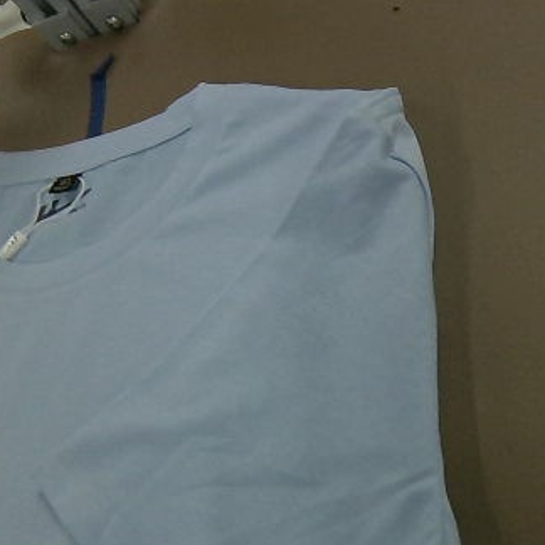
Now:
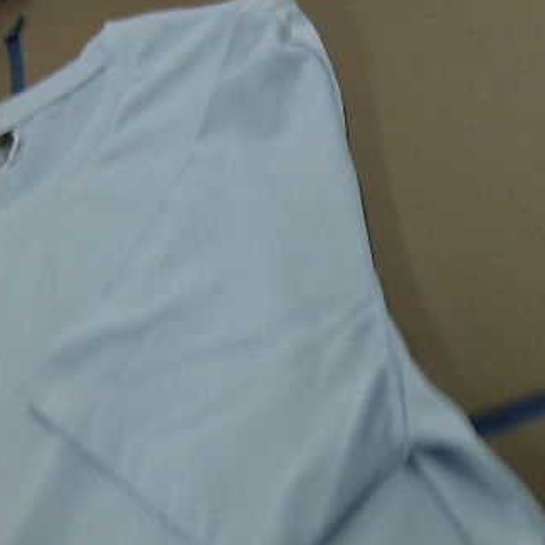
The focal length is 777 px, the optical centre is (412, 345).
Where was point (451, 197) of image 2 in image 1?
[537, 372]
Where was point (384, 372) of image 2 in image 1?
out of view
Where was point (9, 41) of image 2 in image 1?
[94, 78]
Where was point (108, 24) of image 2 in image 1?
[202, 84]
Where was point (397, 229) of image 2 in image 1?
[471, 393]
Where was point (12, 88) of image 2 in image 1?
[89, 129]
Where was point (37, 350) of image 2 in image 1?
[60, 428]
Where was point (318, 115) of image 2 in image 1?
[407, 242]
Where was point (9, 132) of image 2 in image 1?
[77, 175]
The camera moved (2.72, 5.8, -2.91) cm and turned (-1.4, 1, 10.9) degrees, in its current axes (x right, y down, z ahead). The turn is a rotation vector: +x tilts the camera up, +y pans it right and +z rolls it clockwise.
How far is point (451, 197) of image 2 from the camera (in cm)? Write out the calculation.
Match in image 1: (537, 372)
Lens distortion: small
With the camera's turn undone = (537, 372) rotated by (1.4, -1, -10.9) degrees = (524, 330)
Shift in y = 330 - 197 = 133 px
Pixels from centre = 330 - 345 = -15 px
Depth = (focal length * move down - pixels from centre * move ahead) / shift = (777 * 5.8 - (-15) * (-2.91)) / 133 = (4506.6 - 43.65) / 133 = 4462.95 / 133 = 33.6 cm
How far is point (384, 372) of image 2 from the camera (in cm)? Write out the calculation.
Match in image 1: out of view, so can't triangulate
Depth: about 31.4 cm
